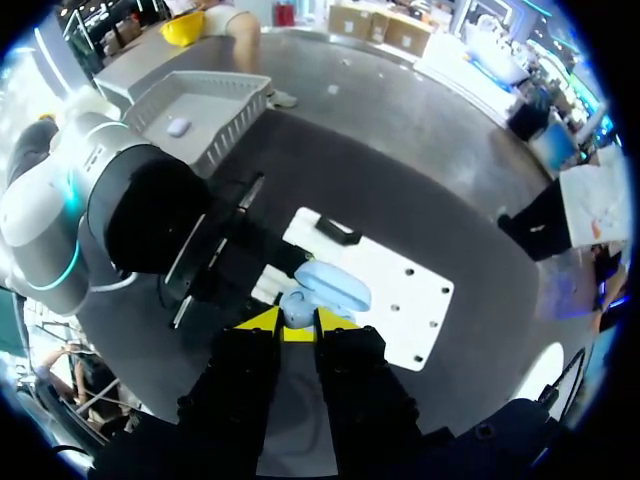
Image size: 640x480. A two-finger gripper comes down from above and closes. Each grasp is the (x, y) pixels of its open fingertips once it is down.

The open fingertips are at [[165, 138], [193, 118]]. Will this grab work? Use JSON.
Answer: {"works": true}

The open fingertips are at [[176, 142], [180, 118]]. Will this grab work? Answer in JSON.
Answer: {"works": true}

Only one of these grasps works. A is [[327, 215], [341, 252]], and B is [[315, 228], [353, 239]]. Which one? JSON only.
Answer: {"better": "A", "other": "finger_hits_object"}

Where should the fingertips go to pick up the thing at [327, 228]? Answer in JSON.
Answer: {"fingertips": [[329, 247], [341, 224]]}

